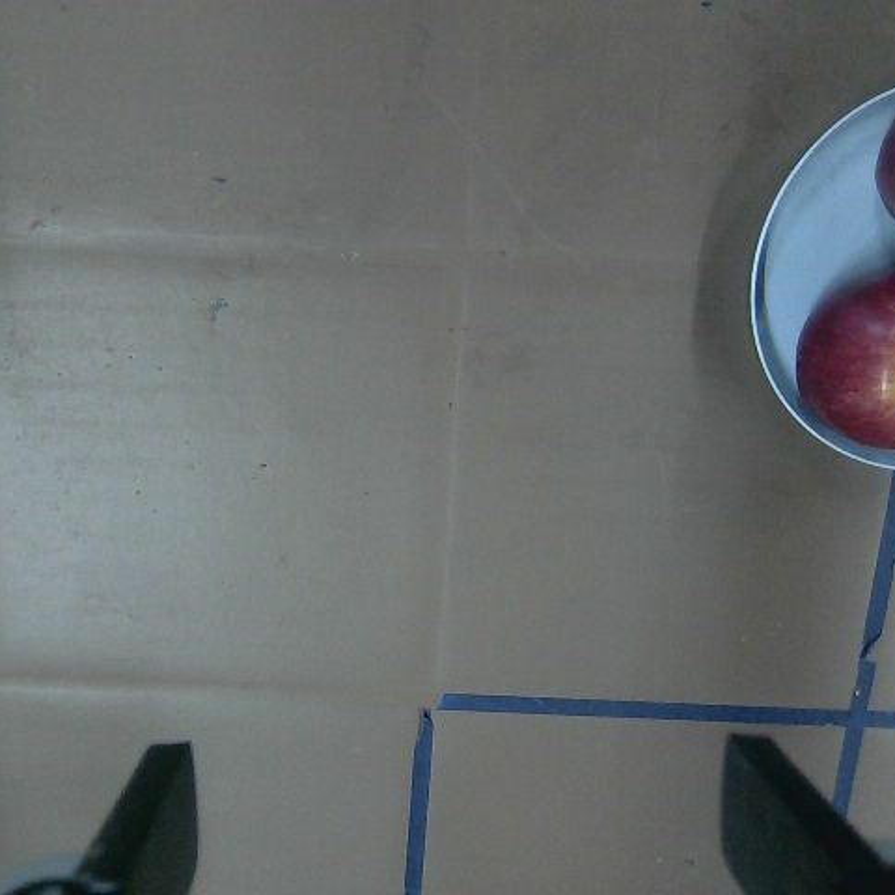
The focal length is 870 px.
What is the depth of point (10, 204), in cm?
41.3
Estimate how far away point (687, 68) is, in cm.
39.9
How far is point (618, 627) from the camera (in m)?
0.460
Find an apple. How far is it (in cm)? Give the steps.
Position in the image: (890, 355)
Edge pixels: (889, 273), (889, 448)
Size in pixels = 448 - 273 = 175 px
Actual size ~ 7.6 cm
Depth = focal length * actual size / size in pixels = 870 * 7.6 / 175 = 37.8 cm
